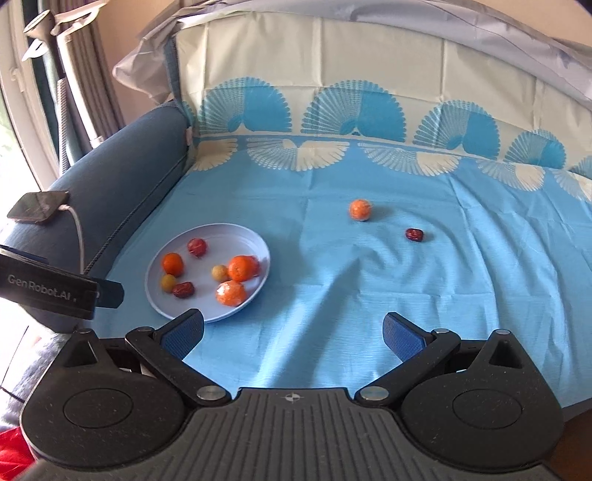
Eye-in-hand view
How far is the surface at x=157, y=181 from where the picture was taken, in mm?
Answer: 565 millimetres
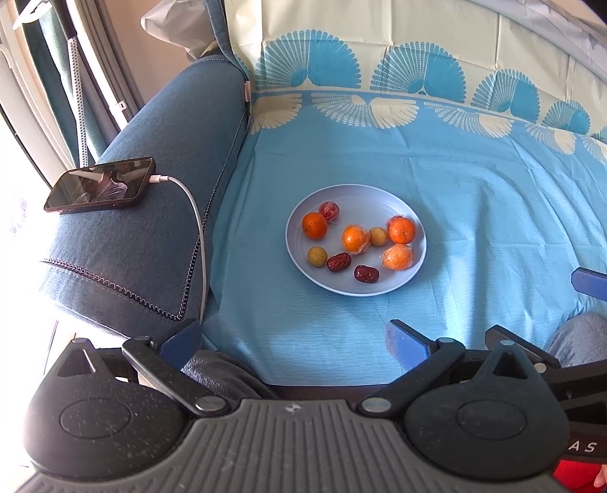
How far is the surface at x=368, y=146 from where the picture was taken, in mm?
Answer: 521 millimetres
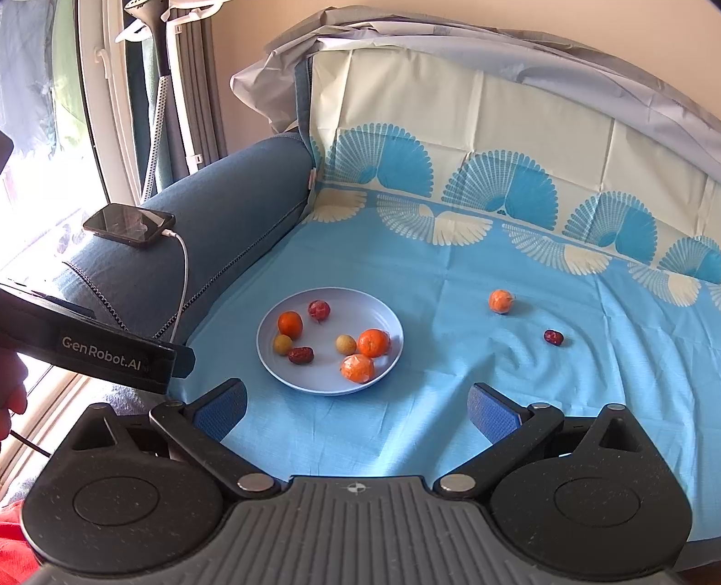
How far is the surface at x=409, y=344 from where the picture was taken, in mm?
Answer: 465 millimetres
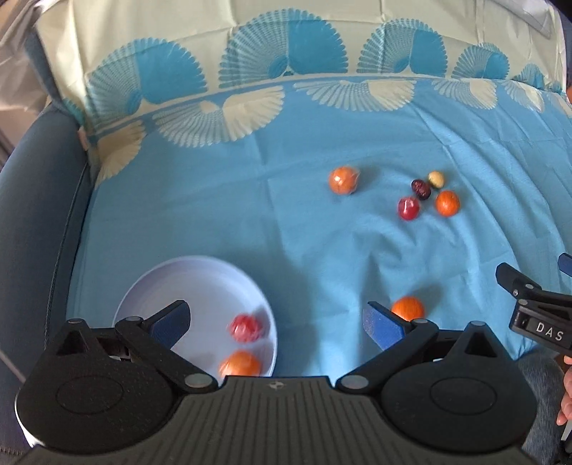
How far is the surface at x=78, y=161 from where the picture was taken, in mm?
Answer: 394 millimetres
